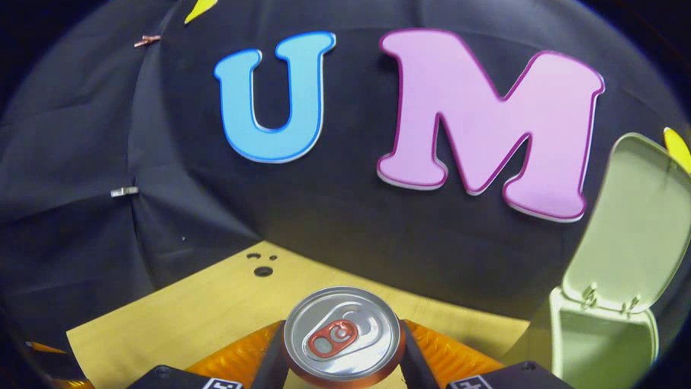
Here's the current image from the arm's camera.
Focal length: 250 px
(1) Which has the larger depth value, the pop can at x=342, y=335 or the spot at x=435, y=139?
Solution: The spot at x=435, y=139.
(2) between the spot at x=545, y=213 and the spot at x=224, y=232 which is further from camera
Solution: The spot at x=224, y=232.
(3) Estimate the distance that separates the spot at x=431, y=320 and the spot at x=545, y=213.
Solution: 35.0 cm.
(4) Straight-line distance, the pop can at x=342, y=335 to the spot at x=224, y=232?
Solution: 79.4 cm.
